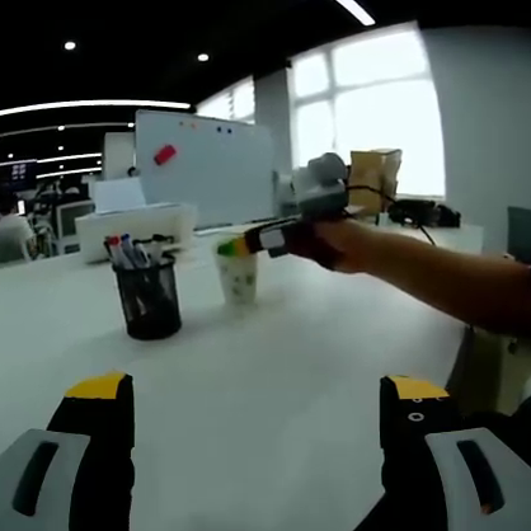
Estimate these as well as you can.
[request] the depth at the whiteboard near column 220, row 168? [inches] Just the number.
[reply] 55.2
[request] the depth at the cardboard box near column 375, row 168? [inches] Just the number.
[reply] 57.8
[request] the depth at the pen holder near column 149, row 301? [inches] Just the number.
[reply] 12.4
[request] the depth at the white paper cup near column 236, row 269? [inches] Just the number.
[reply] 15.4
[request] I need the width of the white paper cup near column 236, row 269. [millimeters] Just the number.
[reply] 54
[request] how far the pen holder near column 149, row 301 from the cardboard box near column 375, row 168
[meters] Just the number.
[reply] 1.578
